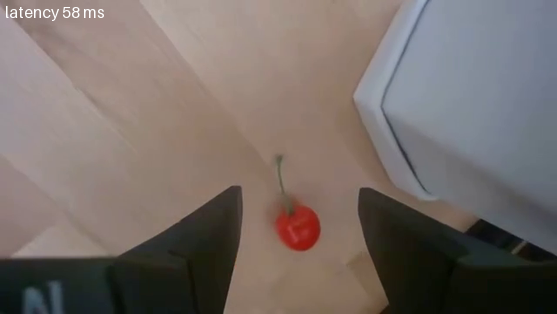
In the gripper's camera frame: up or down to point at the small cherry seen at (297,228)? down
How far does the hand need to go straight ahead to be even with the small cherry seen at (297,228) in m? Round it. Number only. 0.04
